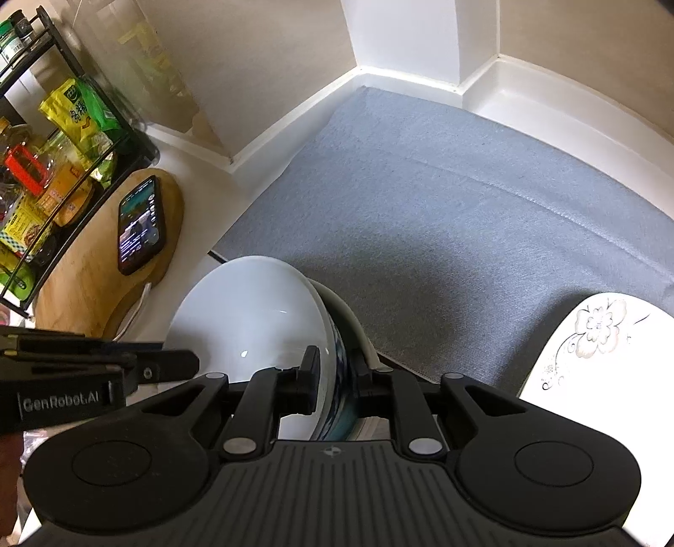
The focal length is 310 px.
What's the range from the camera to the flower-decorated plate at <598, 349>, in inches?
6.4

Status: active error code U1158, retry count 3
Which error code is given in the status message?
U1158

What's the distance from my viewpoint to the phone at <141, 225>, in inches?
13.7

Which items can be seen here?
A phone, a wooden board, a black rack with bottles and packets, some bowls or dishes, a floral plate, a grey mat and a black gripper.

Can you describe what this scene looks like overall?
This is a white counter in a corner, seen from above a black gripper, with a grey mat spread over much of it. Bowls or dishes stand on edge near the gripper's fingers, and a white plate with a floral design is on the right. On the left, a phone rests on a wooden board beside a black rack of bottles and packets.

What distance is the wooden board at <84, 286> from the camera at, in inches?
13.8

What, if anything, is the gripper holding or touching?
It seems to be at the white bowl's rim.

